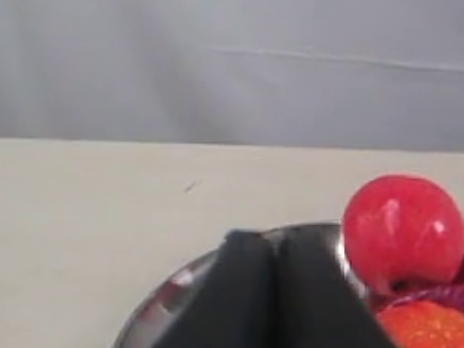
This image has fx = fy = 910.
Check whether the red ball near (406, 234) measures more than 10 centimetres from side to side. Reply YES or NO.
NO
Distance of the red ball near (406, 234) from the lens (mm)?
575 millimetres
